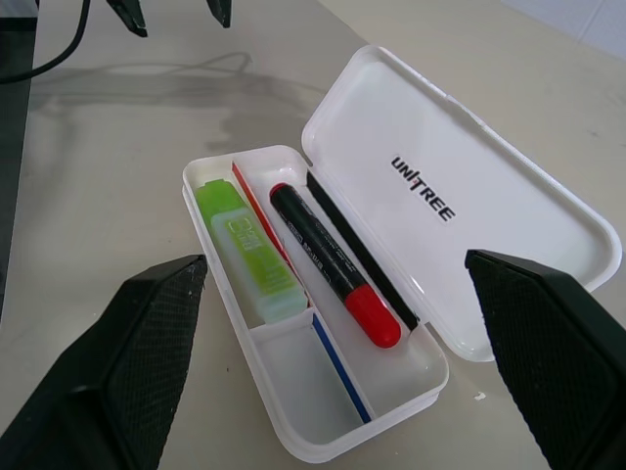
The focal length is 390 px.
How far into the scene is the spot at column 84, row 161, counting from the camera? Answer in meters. 0.276 metres
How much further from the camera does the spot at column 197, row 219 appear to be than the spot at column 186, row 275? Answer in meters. 0.152 metres
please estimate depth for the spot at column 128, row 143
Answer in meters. 0.296 metres
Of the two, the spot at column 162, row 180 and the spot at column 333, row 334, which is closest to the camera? the spot at column 333, row 334
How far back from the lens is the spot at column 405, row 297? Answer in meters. 0.220 metres
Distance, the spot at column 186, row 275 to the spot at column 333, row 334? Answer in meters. 0.137 metres
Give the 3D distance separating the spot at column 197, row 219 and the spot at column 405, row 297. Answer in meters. 0.135 metres
